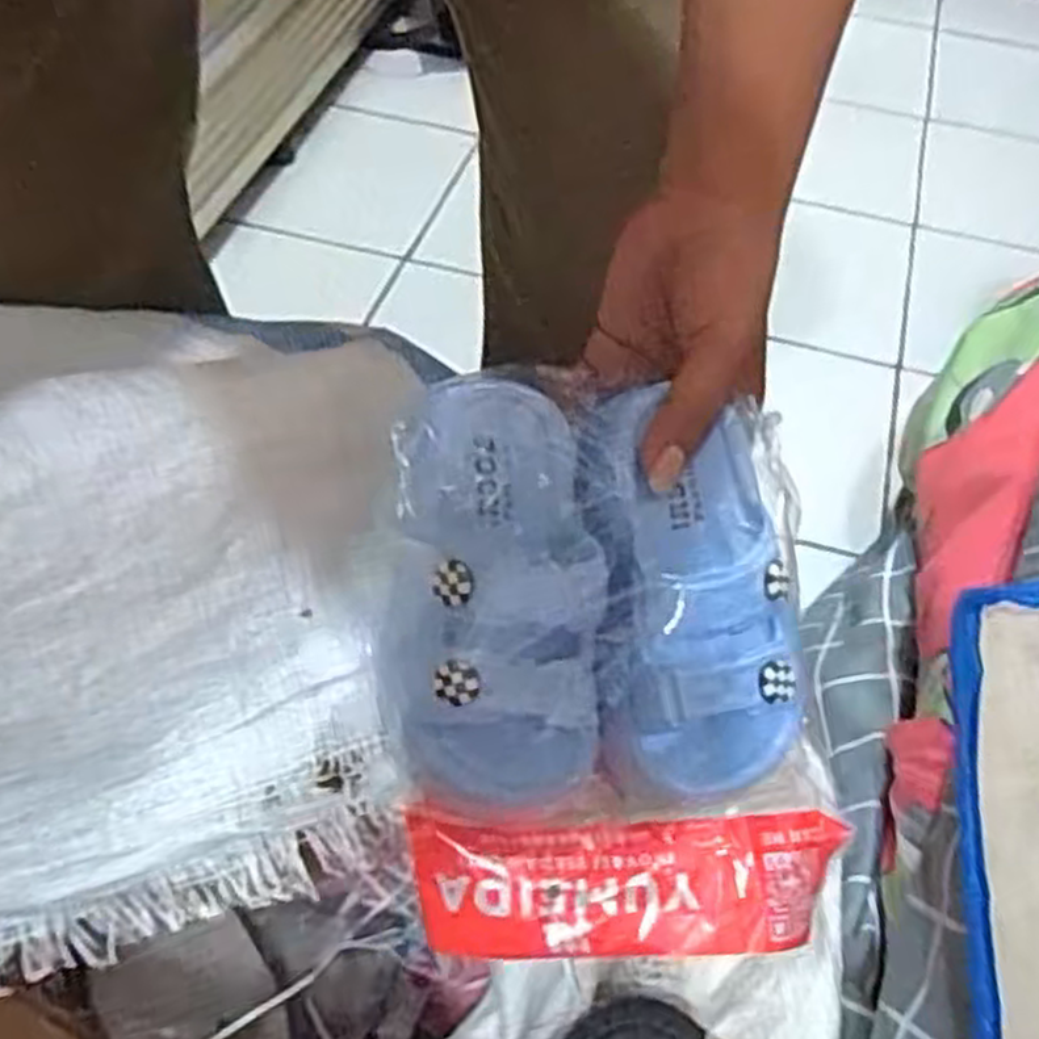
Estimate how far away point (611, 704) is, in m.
0.35
